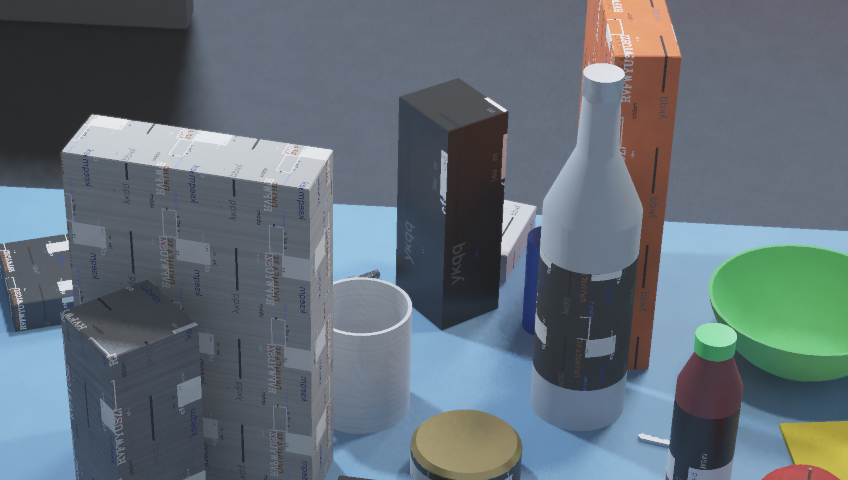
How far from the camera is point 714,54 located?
13.246 ft

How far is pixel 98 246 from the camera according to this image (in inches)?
55.01

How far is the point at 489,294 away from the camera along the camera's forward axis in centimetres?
168.5

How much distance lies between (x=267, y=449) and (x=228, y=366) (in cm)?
7.6

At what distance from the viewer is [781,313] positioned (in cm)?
168.9

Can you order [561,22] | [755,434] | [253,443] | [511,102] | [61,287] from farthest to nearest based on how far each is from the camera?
1. [561,22]
2. [511,102]
3. [61,287]
4. [755,434]
5. [253,443]

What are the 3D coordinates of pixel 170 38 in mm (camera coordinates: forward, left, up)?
(4042, 522, 415)

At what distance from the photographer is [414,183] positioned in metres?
1.633

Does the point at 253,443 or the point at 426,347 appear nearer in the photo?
the point at 253,443

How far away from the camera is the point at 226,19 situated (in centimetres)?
412.0

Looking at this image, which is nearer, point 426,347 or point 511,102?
point 426,347

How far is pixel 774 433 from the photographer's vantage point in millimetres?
1564

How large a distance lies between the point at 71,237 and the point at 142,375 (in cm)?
12.4

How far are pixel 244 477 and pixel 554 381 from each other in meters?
0.255

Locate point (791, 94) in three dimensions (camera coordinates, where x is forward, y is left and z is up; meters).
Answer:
(3.900, -0.730, 0.289)

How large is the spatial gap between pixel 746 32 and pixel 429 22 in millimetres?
666

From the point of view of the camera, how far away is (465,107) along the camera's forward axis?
159.8cm
